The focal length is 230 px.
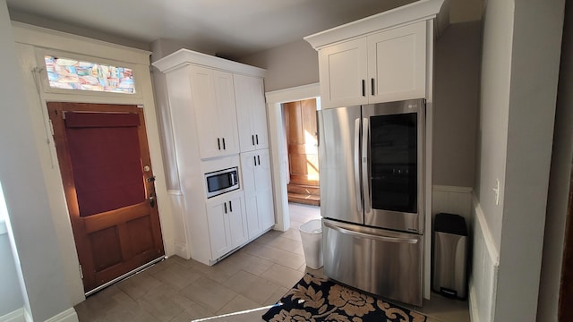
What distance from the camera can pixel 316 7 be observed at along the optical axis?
2.36 meters

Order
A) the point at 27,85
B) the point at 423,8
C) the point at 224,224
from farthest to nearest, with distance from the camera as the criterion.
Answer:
1. the point at 224,224
2. the point at 27,85
3. the point at 423,8

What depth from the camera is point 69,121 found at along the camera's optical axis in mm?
2305

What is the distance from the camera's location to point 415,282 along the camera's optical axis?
1.98 metres

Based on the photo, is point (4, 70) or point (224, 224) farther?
point (224, 224)

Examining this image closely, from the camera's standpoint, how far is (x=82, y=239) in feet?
7.93

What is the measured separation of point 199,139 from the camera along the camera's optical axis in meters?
2.71

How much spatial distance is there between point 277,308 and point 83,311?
1881 mm

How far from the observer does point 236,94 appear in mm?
3150

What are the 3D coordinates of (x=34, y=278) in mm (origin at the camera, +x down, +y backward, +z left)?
(951, -1891, 2036)

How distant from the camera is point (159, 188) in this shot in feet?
10.1

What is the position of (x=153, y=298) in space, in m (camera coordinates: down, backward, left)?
(1.39, -2.38, 1.35)

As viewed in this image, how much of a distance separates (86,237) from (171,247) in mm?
991

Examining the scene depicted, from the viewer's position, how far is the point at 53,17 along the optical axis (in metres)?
2.21

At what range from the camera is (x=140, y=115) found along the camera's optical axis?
287cm

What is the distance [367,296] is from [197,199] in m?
2.12

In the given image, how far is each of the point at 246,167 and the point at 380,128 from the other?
6.41ft

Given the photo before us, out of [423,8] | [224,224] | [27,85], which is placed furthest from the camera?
[224,224]

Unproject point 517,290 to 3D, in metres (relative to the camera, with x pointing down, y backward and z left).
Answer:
(0.61, -1.10, -1.08)

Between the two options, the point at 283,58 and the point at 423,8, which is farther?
the point at 283,58

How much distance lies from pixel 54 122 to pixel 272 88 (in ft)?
8.11

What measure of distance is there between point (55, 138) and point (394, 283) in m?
3.42

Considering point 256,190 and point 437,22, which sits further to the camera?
point 256,190
